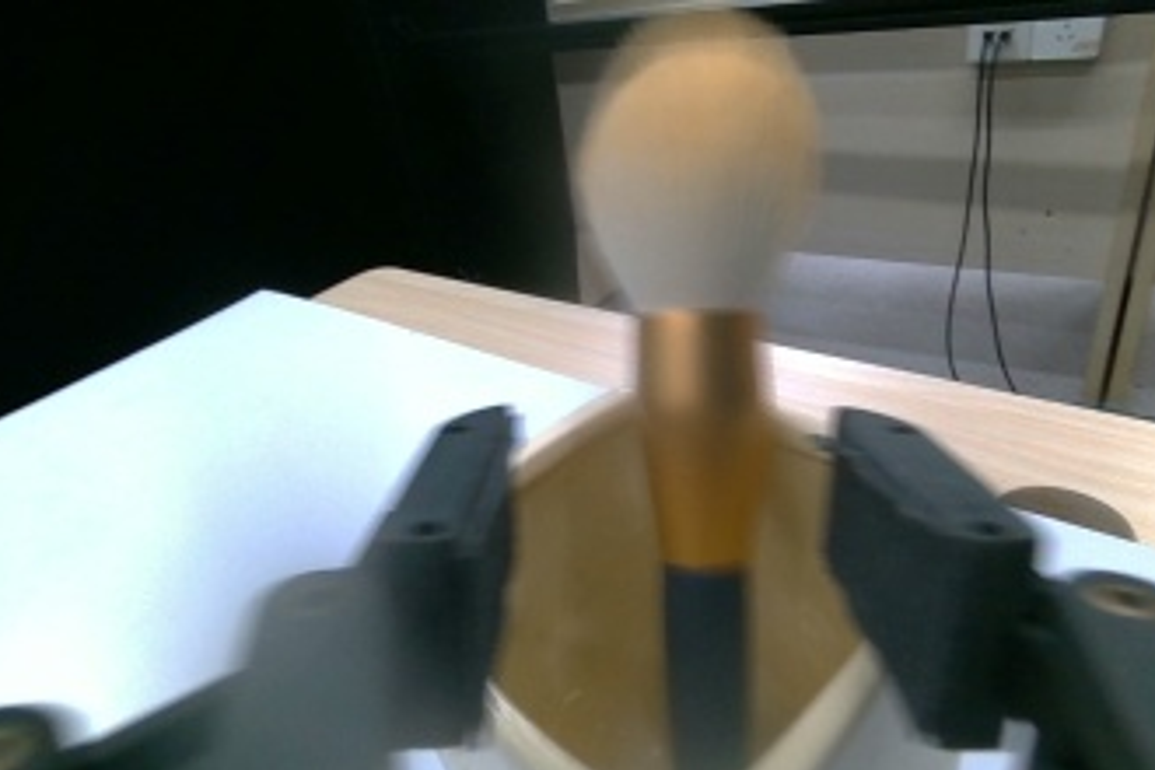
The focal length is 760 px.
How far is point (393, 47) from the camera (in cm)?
110.5
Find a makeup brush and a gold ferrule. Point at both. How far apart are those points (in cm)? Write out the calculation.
Makeup brush: pixel (701, 134), depth ≈ 9.9 cm
Gold ferrule: pixel (705, 421), depth ≈ 11.9 cm
Offset across the image ≈ 3.8 cm
Depth offset = 11.9 - 9.9 = 2.0 cm
Total distance = √(offset across the image² + depth offset²) = √(3.8² + 2.0²) = 4.3 cm
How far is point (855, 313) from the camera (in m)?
1.53
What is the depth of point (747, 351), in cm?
12.0
